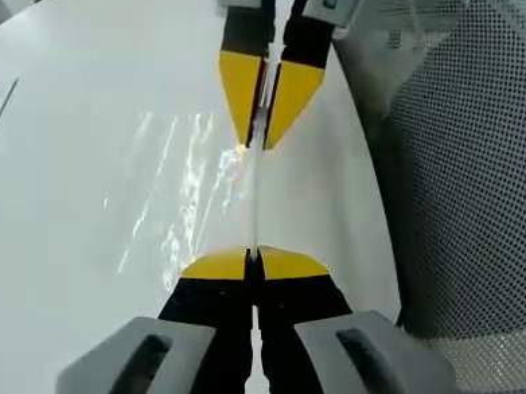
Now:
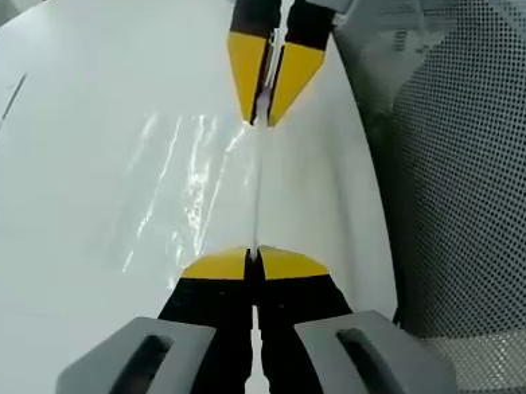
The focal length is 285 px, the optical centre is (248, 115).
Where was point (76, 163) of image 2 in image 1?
[70, 168]
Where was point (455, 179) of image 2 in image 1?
[455, 181]
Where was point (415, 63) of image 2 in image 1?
[412, 62]
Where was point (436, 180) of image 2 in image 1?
[436, 182]
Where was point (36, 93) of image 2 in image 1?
[29, 97]
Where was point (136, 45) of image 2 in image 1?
[129, 47]
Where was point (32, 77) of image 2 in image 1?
[25, 80]
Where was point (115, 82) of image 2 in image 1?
[108, 85]
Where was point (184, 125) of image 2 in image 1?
[179, 129]
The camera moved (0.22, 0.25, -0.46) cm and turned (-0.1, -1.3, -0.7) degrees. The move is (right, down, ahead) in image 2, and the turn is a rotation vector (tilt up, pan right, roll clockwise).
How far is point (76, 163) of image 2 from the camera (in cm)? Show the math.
Match in image 1: (70, 168)
Lens distortion: too large to triangulate
Depth: about 29.1 cm
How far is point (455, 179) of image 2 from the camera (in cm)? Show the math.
Match in image 1: (455, 181)
Lens distortion: too large to triangulate
Depth: about 16.7 cm
